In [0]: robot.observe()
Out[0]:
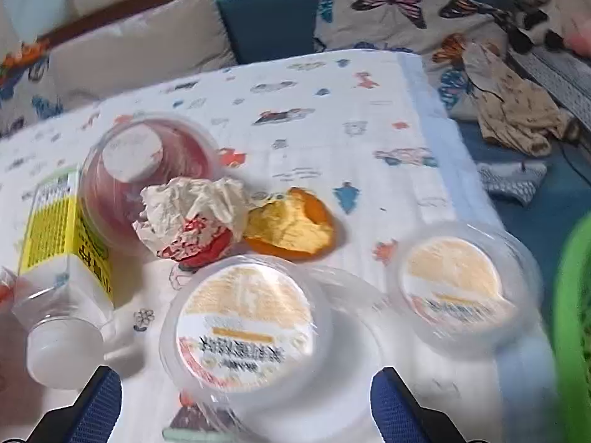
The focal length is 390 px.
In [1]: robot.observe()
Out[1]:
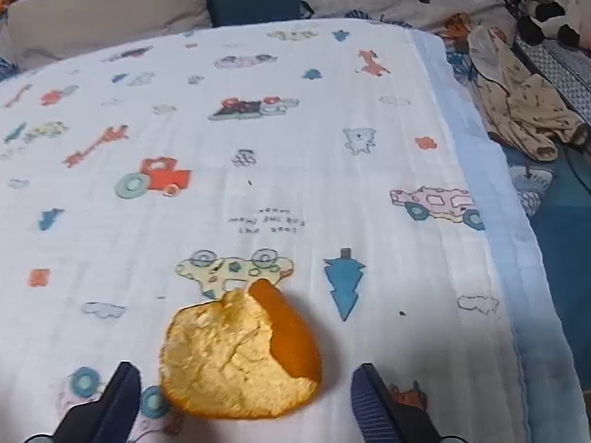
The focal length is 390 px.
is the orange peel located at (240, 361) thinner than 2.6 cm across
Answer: no
